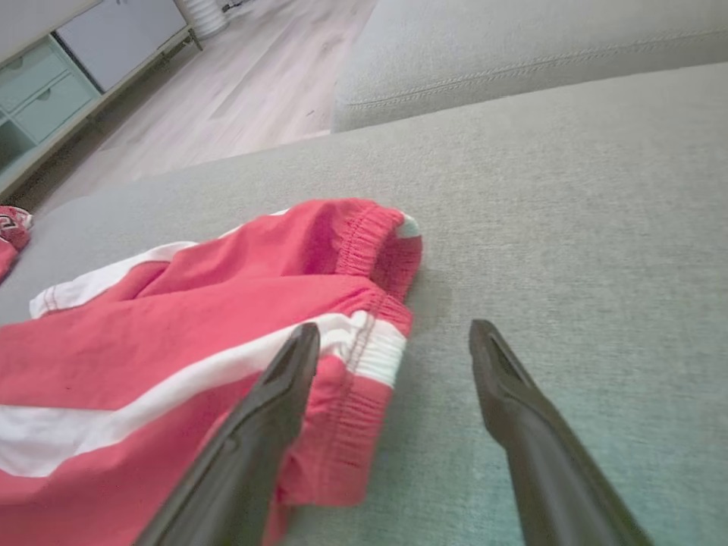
Of pixel (x=387, y=312) and pixel (x=635, y=270), which has the smaller depth? Answer in a sentence.

For pixel (x=387, y=312) versus pixel (x=635, y=270), closer to the camera is pixel (x=387, y=312).

Of pixel (x=61, y=61) and the waistband near (x=373, y=342), which has the smaller depth? Answer in a sentence.

For pixel (x=61, y=61) versus the waistband near (x=373, y=342), closer to the camera is the waistband near (x=373, y=342).

Of pixel (x=705, y=484) and pixel (x=123, y=222), which has the smaller depth? Answer in a sentence.

For pixel (x=705, y=484) versus pixel (x=123, y=222), closer to the camera is pixel (x=705, y=484).

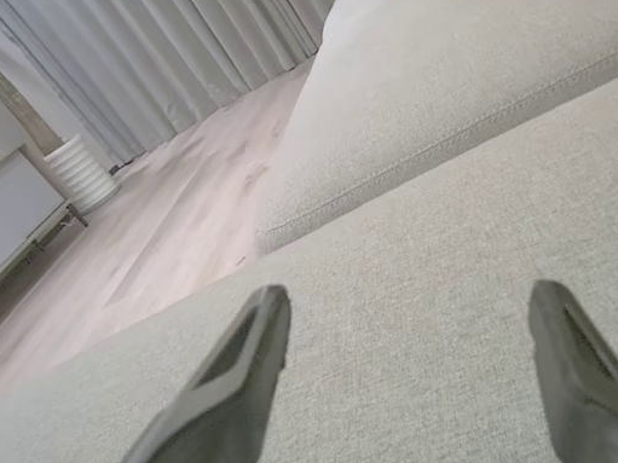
Of pixel (x=570, y=407) and pixel (x=600, y=308), which has the smaller depth? Answer in a sentence.

For pixel (x=570, y=407) versus pixel (x=600, y=308), closer to the camera is pixel (x=570, y=407).

Of pixel (x=145, y=206) and pixel (x=202, y=144), which has the smaller depth? Answer in a sentence.

For pixel (x=145, y=206) versus pixel (x=202, y=144), closer to the camera is pixel (x=145, y=206).

Of pixel (x=381, y=428) and pixel (x=154, y=333), which has the smaller depth? Answer in a sentence.

For pixel (x=381, y=428) versus pixel (x=154, y=333), closer to the camera is pixel (x=381, y=428).

